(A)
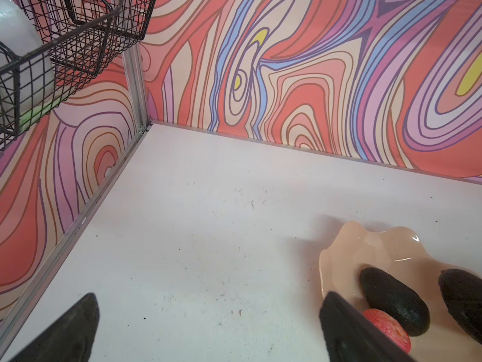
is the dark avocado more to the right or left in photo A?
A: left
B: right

B

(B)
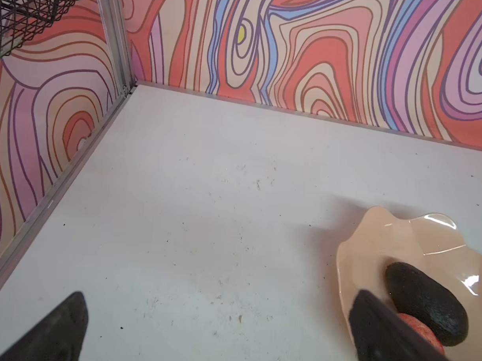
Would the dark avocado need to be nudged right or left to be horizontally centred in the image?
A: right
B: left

B

